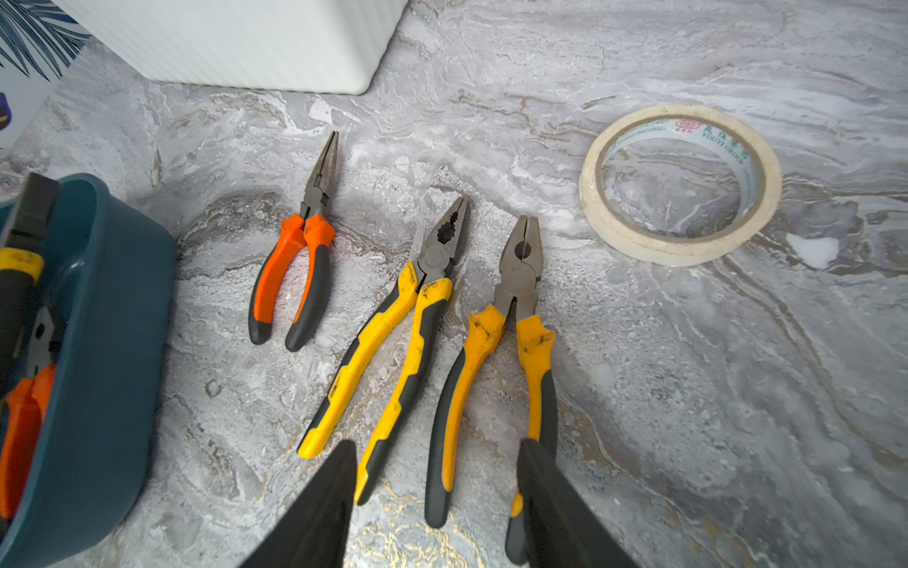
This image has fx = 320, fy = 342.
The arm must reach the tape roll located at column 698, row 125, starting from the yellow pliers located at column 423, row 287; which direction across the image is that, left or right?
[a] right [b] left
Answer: [a] right
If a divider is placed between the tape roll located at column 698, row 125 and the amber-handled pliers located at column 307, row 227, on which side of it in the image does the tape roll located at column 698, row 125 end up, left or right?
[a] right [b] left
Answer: [a] right
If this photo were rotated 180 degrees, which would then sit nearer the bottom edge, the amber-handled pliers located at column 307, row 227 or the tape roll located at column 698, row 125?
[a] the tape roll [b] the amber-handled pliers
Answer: [a] the tape roll
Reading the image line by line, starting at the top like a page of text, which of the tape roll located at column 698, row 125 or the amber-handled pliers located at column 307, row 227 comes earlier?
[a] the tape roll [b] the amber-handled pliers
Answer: [a] the tape roll
